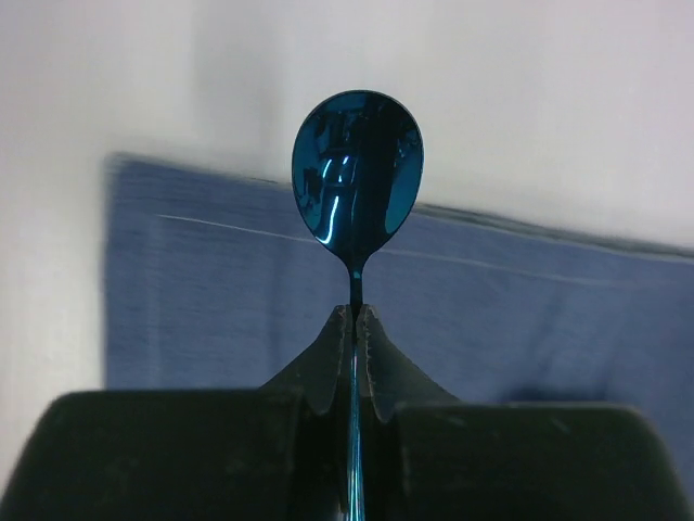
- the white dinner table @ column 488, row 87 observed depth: 21 cm.
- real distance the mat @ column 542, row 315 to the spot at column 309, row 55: 19 cm.
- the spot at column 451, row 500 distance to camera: 3 cm.
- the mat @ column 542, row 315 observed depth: 25 cm.
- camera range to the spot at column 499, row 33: 20 cm.
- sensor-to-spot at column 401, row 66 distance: 19 cm.
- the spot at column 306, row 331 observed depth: 21 cm.
